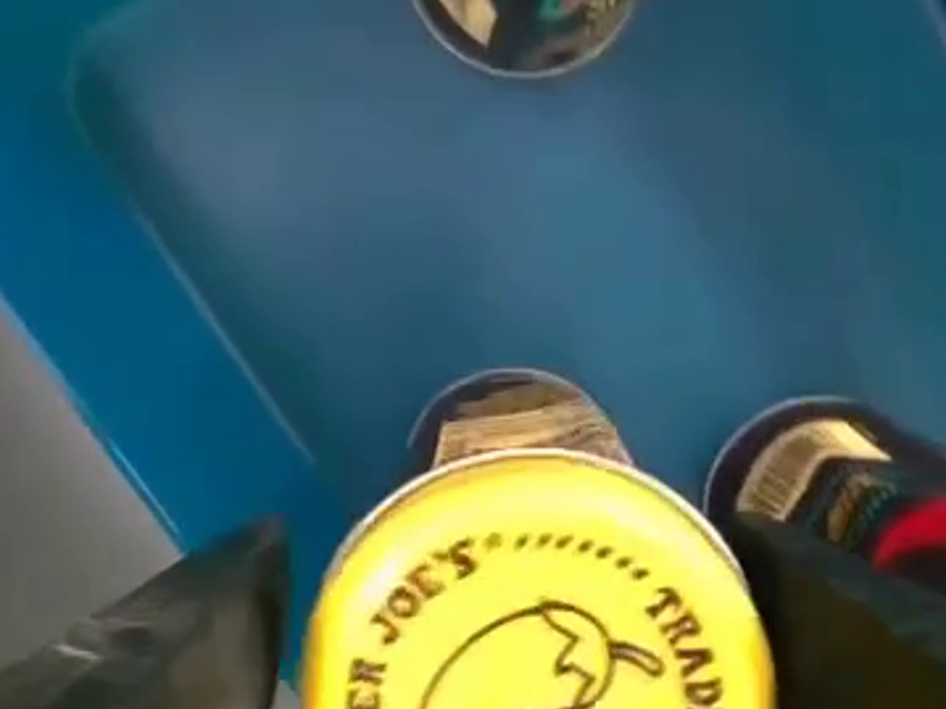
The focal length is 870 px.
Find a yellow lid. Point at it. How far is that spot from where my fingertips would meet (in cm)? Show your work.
Where the fingertips would meet: pixel (529, 561), depth ≈ 10.9 cm
Yellow lid: pixel (538, 683), depth ≈ 8.5 cm
Forward = object depth - fingertip depth = 8.5 - 10.9 = -2.4 cm
Right of the fingertips ≈ -0.1 cm
Down from the fingertips ≈ 0.8 cm
Total distance = √(forward² + right² + down²) = √((-2.4)² + (-0.1)² + 0.8²) = 2.5 cm
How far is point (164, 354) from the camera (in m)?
0.163
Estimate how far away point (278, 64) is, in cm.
18.1
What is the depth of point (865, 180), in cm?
18.7
